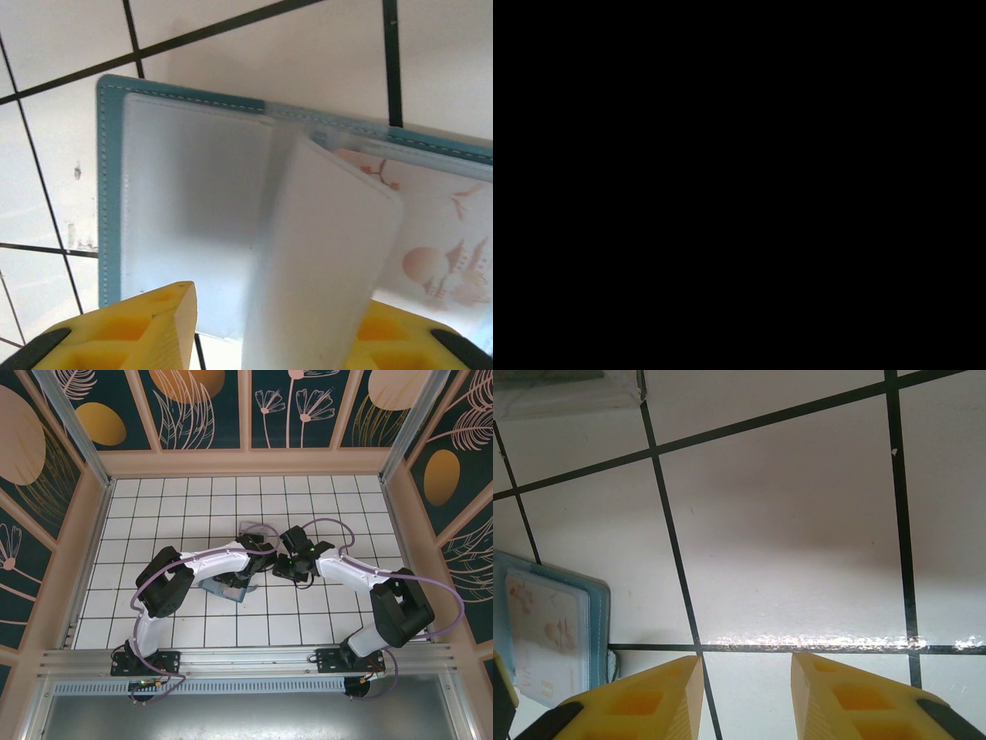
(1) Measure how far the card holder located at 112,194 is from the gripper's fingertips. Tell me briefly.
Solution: About 3.5 inches straight-line.
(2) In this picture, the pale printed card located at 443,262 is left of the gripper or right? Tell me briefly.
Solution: Right!
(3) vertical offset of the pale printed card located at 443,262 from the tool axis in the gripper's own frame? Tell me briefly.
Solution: That's 0.4 inches up, gripper frame.
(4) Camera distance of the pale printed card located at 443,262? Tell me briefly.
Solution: 3.6 inches.
